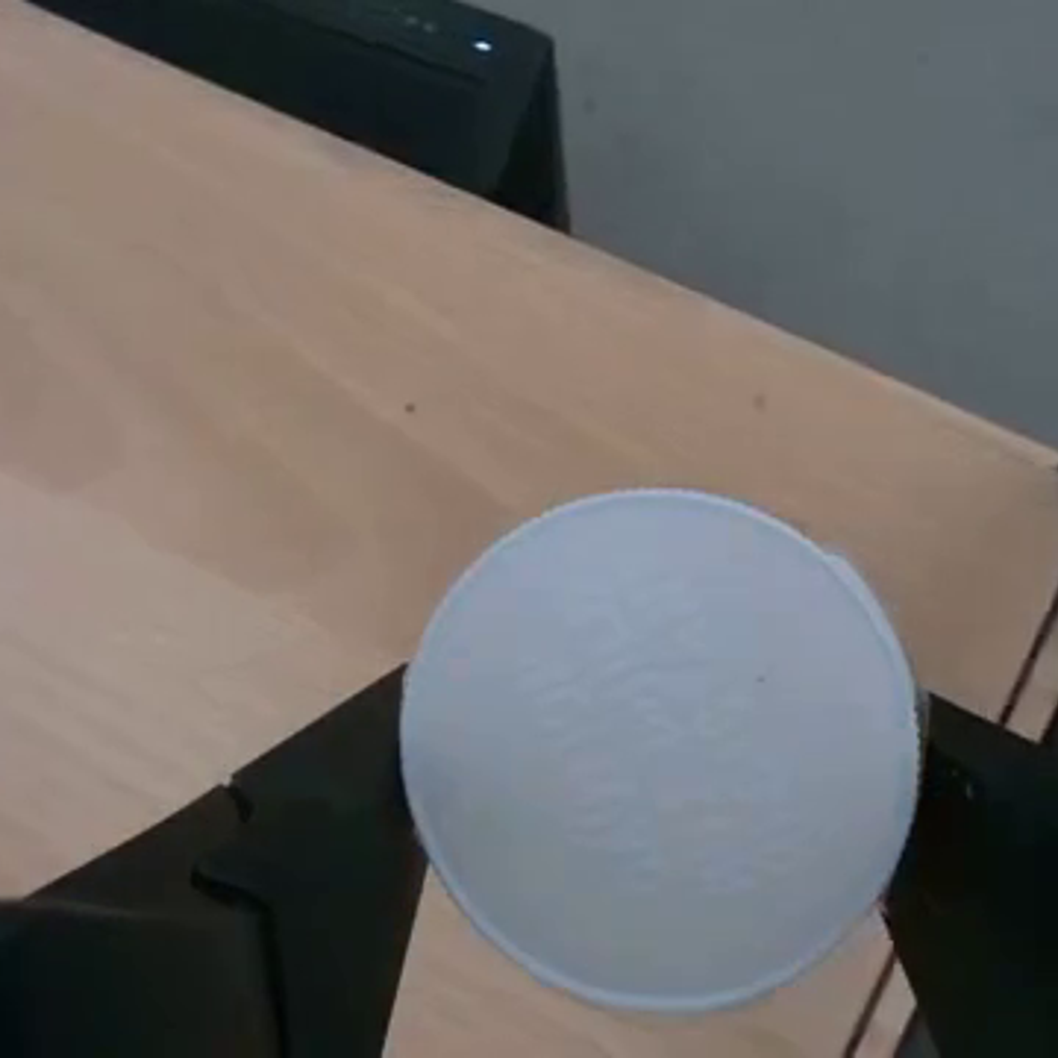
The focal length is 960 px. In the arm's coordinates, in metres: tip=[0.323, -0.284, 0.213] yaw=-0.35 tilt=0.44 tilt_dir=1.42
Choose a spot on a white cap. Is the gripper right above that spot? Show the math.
White cap: at (659, 709)
Where the gripper would land: (651, 700)
Offset right in the picture ≈ 0.001 m
Offset up in the picture ≈ 0.001 m
Picture right, in the arm's axes = (cos(yaw), sin(yaw)) = (cos(-0.35), sin(-0.35)) = (0.939, -0.343)
Picture up, in the arm's axes = (-sin(yaw), cos(yaw)) = (0.343, 0.939)
Move = offset right × picture right + offset up × picture up = 0.001 × (0.939, -0.343) + 0.001 × (0.343, 0.939) = (0.001, 0.001) m
Goal = tip + move = (0.323, -0.284) + (0.001, 0.001) = (0.324, -0.283) m
Distance to move = √(0.001² + 0.001²) = 0.001 m
Lined up (within 0.02 m)? 0.001 < 0.02, so yes
